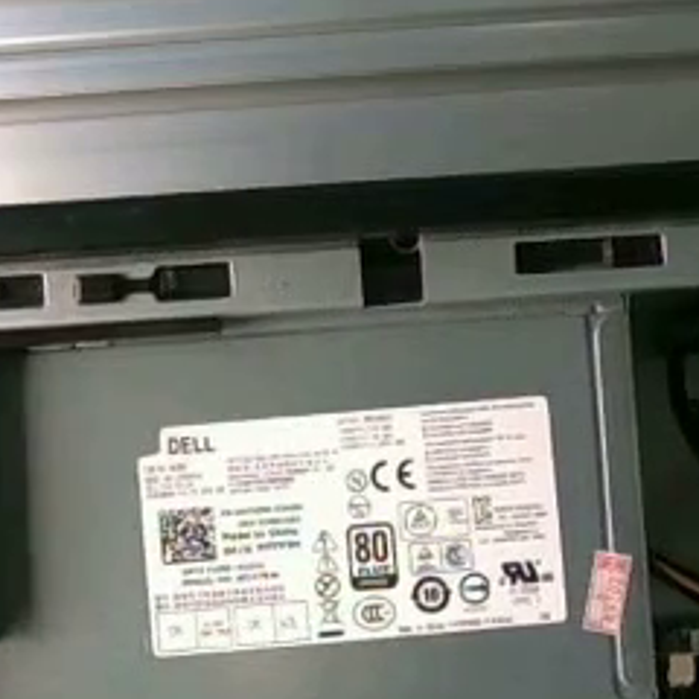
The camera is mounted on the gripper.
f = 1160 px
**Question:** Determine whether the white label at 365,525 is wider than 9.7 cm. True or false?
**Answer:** False.

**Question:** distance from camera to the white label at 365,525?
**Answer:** 21.5 cm.

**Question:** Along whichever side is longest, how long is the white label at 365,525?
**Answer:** 7.6 cm.

